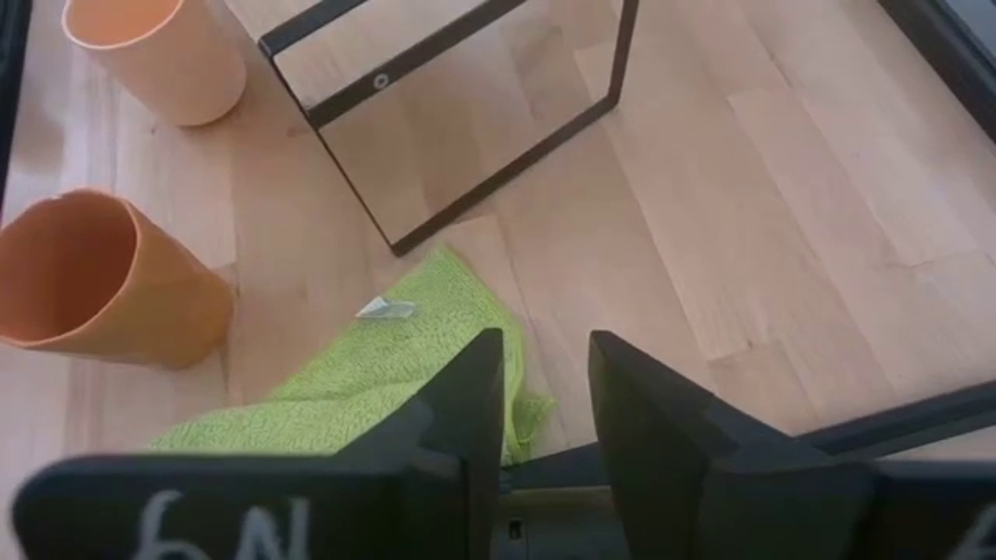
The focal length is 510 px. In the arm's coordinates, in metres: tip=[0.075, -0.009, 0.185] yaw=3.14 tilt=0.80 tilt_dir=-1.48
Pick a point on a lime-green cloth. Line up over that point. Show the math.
Lime-green cloth: at (361, 378)
Going straight down, the gripper lands at: (551, 459)
Error right in the image ≈ -0.112 m
Error up in the image ≈ 0.047 m
Image right, in the arm's axes = (cos(yaw), sin(yaw)) = (cos(3.14), sin(3.14)) = (-1.000, 0.002)
Image up, in the arm's axes = (-sin(yaw), cos(yaw)) = (-0.002, -1.000)
Move = error right × image right + error up × image up = -0.112 × (-1.000, 0.002) + 0.047 × (-0.002, -1.000) = (0.112, -0.047) m
Goal = tip + move = (0.075, -0.009) + (0.112, -0.047) = (0.187, -0.056) m
Length of the move = √(0.112² + (-0.047)²) = 0.121 m
Lined up to begin with (within 0.02 m)? 0.121 ≥ 0.02, so no
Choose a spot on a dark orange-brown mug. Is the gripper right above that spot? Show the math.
Dark orange-brown mug: at (147, 280)
Going straight down, the gripper lands at: (551, 459)
Error right in the image ≈ -0.200 m
Error up in the image ≈ 0.079 m
Image right, in the arm's axes = (cos(yaw), sin(yaw)) = (cos(3.14), sin(3.14)) = (-1.000, 0.002)
Image up, in the arm's axes = (-sin(yaw), cos(yaw)) = (-0.002, -1.000)
Move = error right × image right + error up × image up = -0.200 × (-1.000, 0.002) + 0.079 × (-0.002, -1.000) = (0.200, -0.079) m
Goal = tip + move = (0.075, -0.009) + (0.200, -0.079) = (0.275, -0.088) m
Length of the move = √(0.200² + (-0.079)²) = 0.215 m
Lined up (within 0.02 m)? 0.215 ≥ 0.02, so no
